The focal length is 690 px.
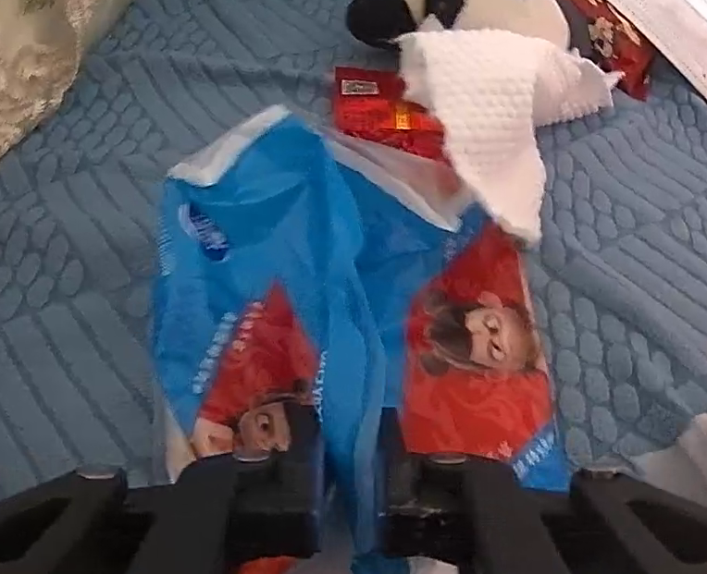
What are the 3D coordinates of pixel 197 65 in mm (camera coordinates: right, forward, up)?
(-69, 290, 98)

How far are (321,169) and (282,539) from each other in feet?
0.37

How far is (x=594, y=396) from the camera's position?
7.75 inches

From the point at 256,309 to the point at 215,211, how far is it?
0.104ft

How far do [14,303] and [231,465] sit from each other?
0.456 feet

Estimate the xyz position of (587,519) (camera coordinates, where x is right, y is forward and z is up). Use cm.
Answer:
(3.1, 8.5, -3.1)

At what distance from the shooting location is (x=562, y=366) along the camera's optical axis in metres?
0.20

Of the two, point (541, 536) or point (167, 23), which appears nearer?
point (541, 536)

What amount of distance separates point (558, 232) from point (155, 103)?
17.0cm

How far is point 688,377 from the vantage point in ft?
0.67

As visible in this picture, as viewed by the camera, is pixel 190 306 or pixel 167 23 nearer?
pixel 190 306

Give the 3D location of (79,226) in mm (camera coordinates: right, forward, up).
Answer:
(-95, 227, 20)

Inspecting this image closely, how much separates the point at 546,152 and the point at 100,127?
182 millimetres

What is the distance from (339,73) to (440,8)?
5.2 cm

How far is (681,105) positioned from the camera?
310mm

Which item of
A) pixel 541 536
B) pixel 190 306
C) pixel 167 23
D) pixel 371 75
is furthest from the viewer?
pixel 167 23

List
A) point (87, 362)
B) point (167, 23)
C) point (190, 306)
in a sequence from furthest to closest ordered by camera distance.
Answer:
point (167, 23) → point (87, 362) → point (190, 306)

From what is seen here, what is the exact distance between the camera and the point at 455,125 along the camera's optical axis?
19.7 cm

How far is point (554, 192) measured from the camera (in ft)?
0.84

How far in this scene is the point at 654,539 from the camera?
0.07 meters

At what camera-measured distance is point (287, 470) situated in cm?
10.5

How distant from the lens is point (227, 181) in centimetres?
18.8
